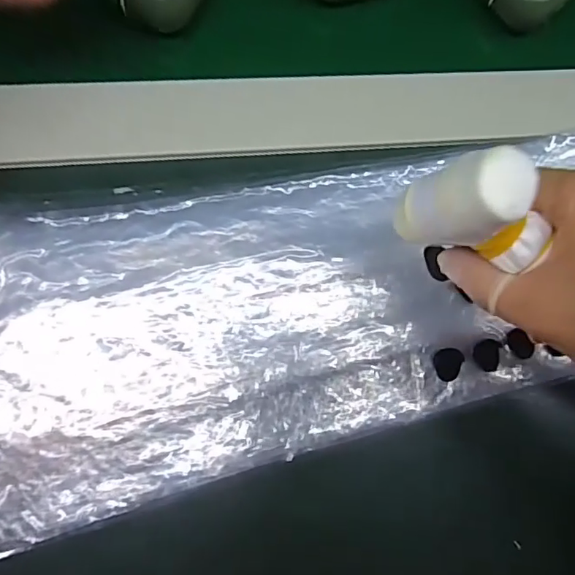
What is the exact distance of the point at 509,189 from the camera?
0.160 m

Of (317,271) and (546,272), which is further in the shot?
(317,271)

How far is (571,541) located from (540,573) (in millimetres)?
33

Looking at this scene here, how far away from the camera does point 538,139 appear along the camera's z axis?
29.2cm

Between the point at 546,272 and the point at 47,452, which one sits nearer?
the point at 546,272

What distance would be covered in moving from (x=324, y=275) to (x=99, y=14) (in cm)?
18.1

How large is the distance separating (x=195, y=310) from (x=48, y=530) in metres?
0.126

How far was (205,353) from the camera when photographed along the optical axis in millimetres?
259

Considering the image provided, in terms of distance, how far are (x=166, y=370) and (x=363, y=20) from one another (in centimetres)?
26.6

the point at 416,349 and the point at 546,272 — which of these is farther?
the point at 416,349

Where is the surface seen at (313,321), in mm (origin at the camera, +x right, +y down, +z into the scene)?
(14, 20, 267)

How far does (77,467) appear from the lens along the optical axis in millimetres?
249

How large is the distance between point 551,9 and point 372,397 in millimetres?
245

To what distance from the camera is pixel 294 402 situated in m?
0.261

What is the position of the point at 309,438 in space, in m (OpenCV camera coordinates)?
(0.012, 0.080, 0.259)

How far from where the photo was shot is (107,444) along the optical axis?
0.251 m

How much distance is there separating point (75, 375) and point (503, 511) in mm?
293

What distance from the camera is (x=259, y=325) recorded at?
0.265 m

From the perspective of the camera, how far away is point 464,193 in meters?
0.166

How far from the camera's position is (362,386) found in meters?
0.265

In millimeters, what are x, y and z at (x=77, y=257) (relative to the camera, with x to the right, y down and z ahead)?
(-101, -12, 265)
